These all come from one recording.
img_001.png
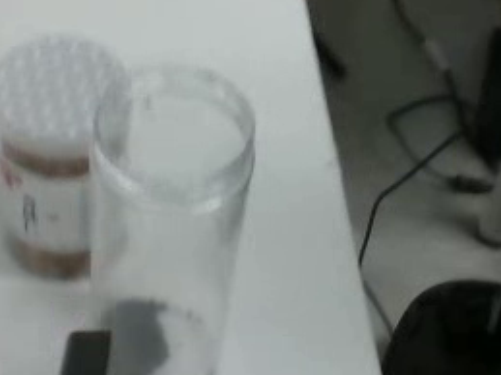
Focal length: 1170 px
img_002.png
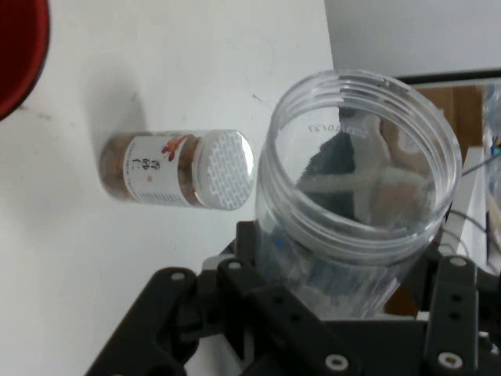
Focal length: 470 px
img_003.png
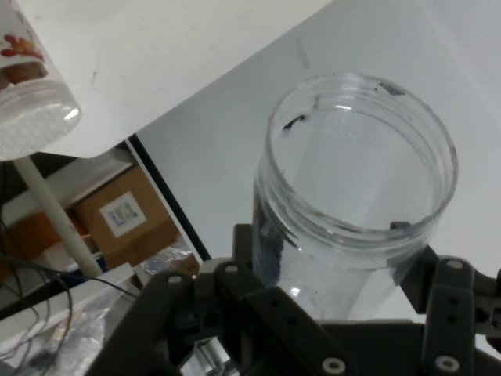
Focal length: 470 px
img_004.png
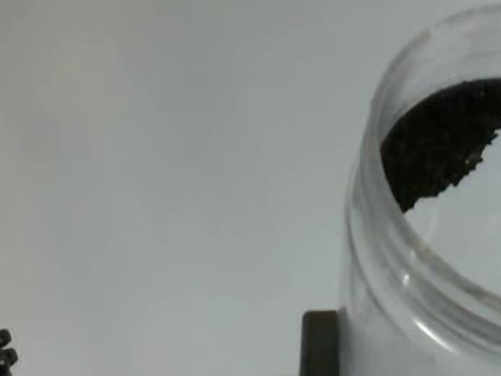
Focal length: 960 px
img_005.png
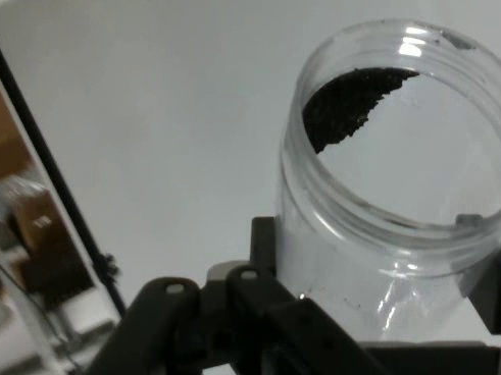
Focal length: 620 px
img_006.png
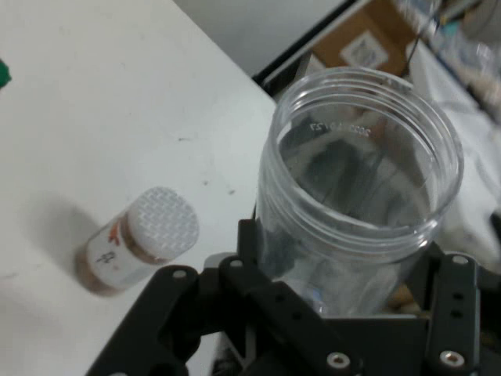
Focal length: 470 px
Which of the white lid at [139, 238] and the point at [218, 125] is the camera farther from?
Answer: It's the point at [218, 125].
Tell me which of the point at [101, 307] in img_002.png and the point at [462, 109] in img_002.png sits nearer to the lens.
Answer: The point at [101, 307] in img_002.png is closer to the camera.
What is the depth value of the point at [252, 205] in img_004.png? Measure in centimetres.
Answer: The point at [252, 205] in img_004.png sits about 93.4 centimeters away.
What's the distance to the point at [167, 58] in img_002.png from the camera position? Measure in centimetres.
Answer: Its depth is about 47.4 centimeters.
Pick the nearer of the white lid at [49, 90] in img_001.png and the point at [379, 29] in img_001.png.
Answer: Going with the white lid at [49, 90] in img_001.png.
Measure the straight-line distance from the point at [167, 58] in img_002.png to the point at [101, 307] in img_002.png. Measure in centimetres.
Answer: approx 24.5 centimeters
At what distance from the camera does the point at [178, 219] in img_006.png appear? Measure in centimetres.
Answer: The depth is 42.4 centimeters.
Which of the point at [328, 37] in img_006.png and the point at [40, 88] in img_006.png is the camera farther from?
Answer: Probably the point at [328, 37] in img_006.png.
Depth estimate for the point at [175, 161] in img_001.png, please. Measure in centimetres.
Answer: It's about 46.2 centimeters away.
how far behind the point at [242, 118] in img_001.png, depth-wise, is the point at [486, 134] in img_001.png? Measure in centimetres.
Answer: Just about 94.2 centimeters.
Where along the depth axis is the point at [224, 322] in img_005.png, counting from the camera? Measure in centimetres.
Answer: The point at [224, 322] in img_005.png sits about 14.2 centimeters away.
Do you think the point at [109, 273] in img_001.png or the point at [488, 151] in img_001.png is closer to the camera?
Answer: The point at [109, 273] in img_001.png is the nearer one.
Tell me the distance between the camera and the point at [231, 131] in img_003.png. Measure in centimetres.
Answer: It's roughly 100.3 centimeters from the lens.
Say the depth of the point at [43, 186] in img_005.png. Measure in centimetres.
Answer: Estimated at 129.5 centimeters.
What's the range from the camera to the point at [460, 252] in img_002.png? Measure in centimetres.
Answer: I'd say 85.3 centimeters.
